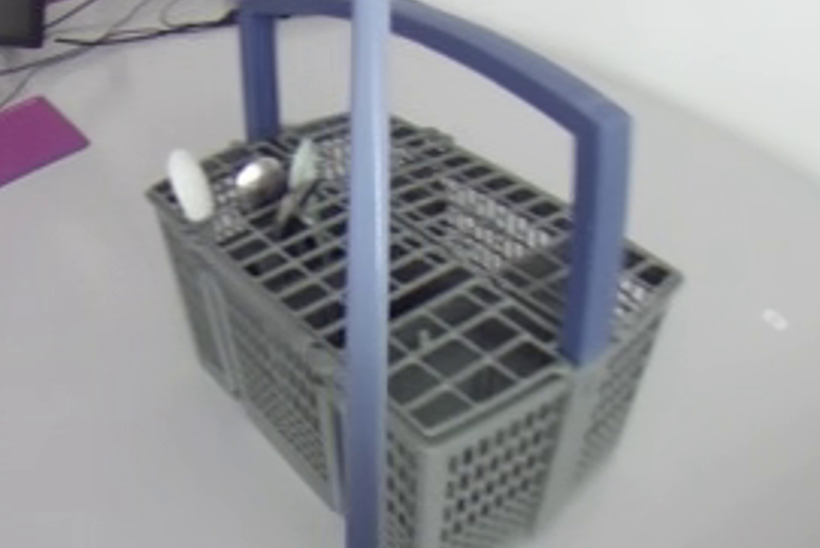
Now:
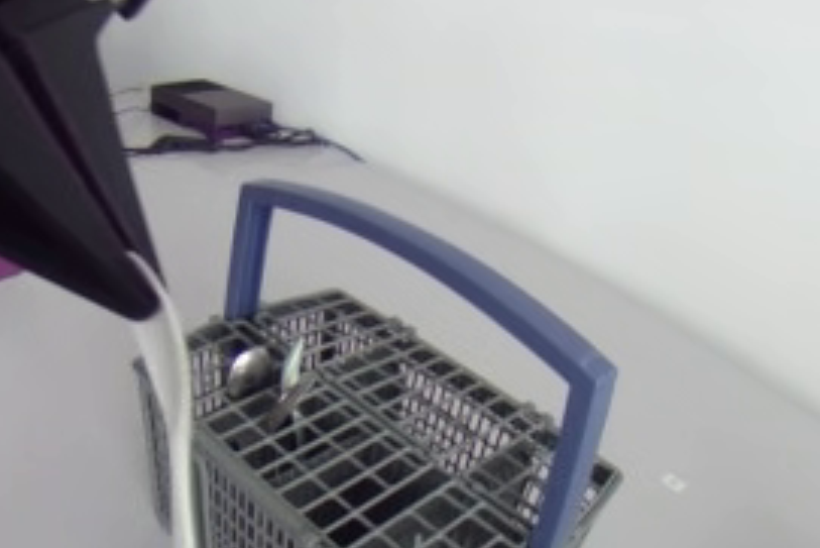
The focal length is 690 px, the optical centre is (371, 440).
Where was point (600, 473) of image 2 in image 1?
[653, 271]
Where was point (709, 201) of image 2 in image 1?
[800, 26]
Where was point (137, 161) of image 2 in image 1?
[210, 33]
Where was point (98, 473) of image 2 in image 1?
[145, 324]
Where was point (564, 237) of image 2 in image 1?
[654, 73]
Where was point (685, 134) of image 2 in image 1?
out of view
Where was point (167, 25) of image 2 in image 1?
out of view
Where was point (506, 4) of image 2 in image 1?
out of view
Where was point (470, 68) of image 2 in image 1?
out of view
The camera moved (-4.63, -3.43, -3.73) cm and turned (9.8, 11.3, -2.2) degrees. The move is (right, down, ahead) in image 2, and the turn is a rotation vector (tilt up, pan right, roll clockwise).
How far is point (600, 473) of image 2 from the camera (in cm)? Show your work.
Same point in image 1: (653, 271)
Lens distortion: too large to triangulate
Depth by eye: about 32.7 cm
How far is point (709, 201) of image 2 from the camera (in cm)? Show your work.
Same point in image 1: (800, 26)
Lens distortion: too large to triangulate
Depth by eye: about 66.0 cm
